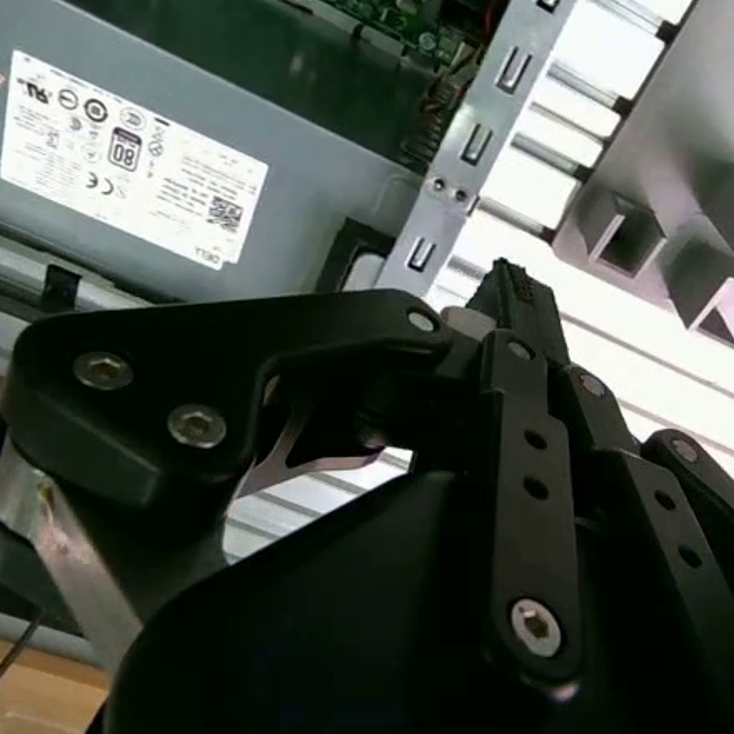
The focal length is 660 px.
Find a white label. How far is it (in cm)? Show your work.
Position in the image: (90, 150)
Opposite edges: (7, 113), (251, 220)
Apparent size = sqrt((251 - 7)^2 + (220 - 113)^2) = 266 px
Actual size: about 7.8 cm
Depth = focal length * actual size / apparent size = 660 * 7.8 / 266 = 19.4 cm
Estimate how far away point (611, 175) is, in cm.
35.2
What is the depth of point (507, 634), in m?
0.063
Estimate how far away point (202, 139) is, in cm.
20.0
